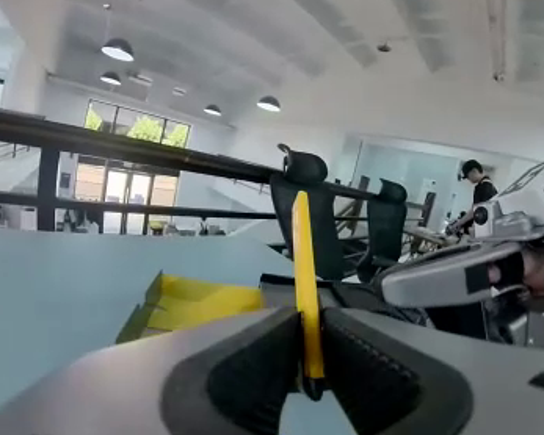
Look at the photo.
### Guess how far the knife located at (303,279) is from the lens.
0.11 metres

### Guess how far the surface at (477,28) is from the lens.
1.93 metres

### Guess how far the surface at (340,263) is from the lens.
1.14 metres

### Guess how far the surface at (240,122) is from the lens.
6.01 metres

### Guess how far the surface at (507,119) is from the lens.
2.66 metres

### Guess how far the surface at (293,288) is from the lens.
0.45 metres

